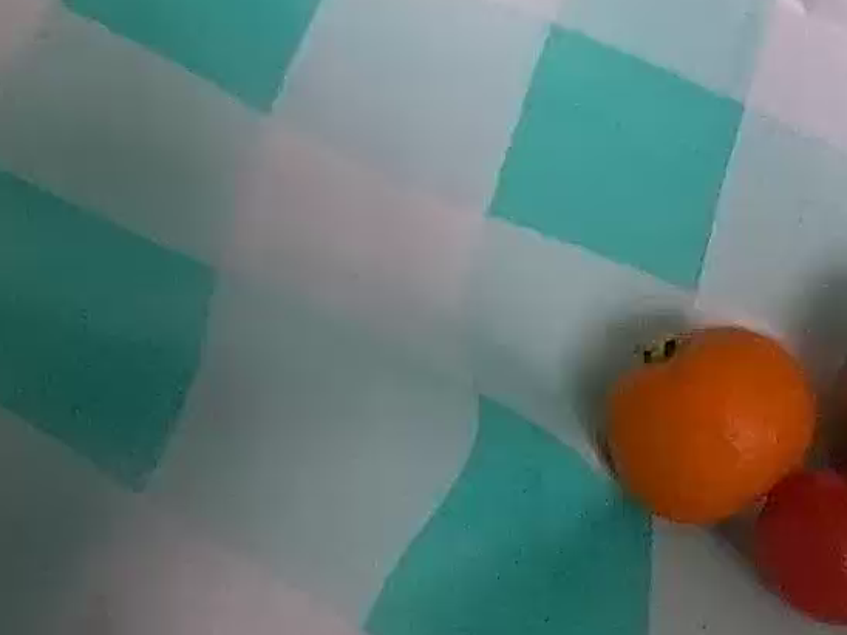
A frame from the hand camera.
**Question:** If paint floods the photo upward from the bottom, does the red tomato at <832, 544> stay clear of it longer than the large orange at <707, 424>?
**Answer:** no

**Question:** To hold on to the red tomato at <832, 544> with a single half-width crop, which side should I cut away, right or left?
**Answer:** left

